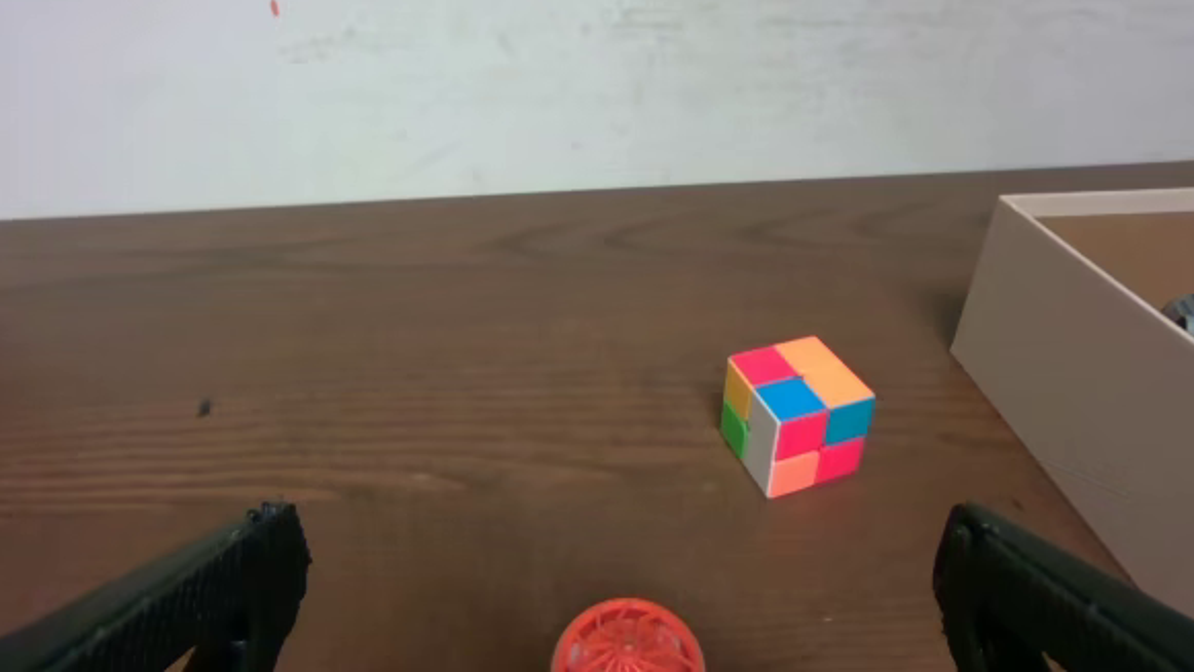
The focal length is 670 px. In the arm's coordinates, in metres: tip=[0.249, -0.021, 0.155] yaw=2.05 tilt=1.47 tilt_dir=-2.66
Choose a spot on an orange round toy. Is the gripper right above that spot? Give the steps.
Orange round toy: at (625, 638)
Spot straight below the gripper: below the picture
Gap right in the picture ≈ 0.005 m
Gap up in the picture ≈ 0.071 m
Picture right, in the arm's axes = (cos(yaw), sin(yaw)) = (cos(2.05), sin(2.05)) = (-0.461, 0.887)
Picture up, in the arm's axes = (-sin(yaw), cos(yaw)) = (-0.887, -0.461)
Move = gap right × picture right + gap up × picture up = 0.005 × (-0.461, 0.887) + 0.071 × (-0.887, -0.461) = (-0.065, -0.028) m
Goal = tip + move = (0.249, -0.021) + (-0.065, -0.028) = (0.184, -0.049) m
Length of the move = √((-0.065)² + (-0.028)²) = 0.071 m
Lined up (within 0.02 m)? 0.071 ≥ 0.02, so no
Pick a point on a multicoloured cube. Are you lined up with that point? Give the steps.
Multicoloured cube: at (798, 403)
Spot straight below the gripper: below the picture
Gap right in the picture ≈ 0.082 m
Gap up in the picture ≈ 0.162 m
Picture right, in the arm's axes = (cos(yaw), sin(yaw)) = (cos(2.05), sin(2.05)) = (-0.461, 0.887)
Picture up, in the arm's axes = (-sin(yaw), cos(yaw)) = (-0.887, -0.461)
Move = gap right × picture right + gap up × picture up = 0.082 × (-0.461, 0.887) + 0.162 × (-0.887, -0.461) = (-0.181, -0.002) m
Goal = tip + move = (0.249, -0.021) + (-0.181, -0.002) = (0.068, -0.023) m
Length of the move = √((-0.181)² + (-0.002)²) = 0.181 m
Lined up (within 0.02 m)? 0.181 ≥ 0.02, so no
